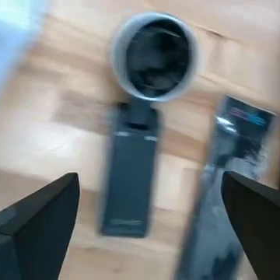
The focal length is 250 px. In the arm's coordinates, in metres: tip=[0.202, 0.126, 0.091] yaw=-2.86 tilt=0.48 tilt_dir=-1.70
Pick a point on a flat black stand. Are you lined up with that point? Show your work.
Flat black stand: pixel (131, 186)
Where the gripper would land: (120, 173)
Offset right in the picture ~ 0.009 m
Offset up in the picture ~ -0.010 m
Picture right, in the arm's axes = (cos(yaw), sin(yaw)) = (cos(-2.86), sin(-2.86)) = (-0.961, -0.278)
Picture up, in the arm's axes = (-sin(yaw), cos(yaw)) = (0.278, -0.961)
Move = offset right * picture right + offset up * picture up = 0.009 * (-0.961, -0.278) + (-0.010) * (0.278, -0.961) = (-0.011, 0.007) m
New position = tip + move = (0.202, 0.126) + (-0.011, 0.007) = (0.191, 0.133) m
Length of the move = sqrt((-0.011)**2 + 0.007**2) = 0.013 m
Lined up (within 0.02 m)? 0.013 < 0.02, so yes
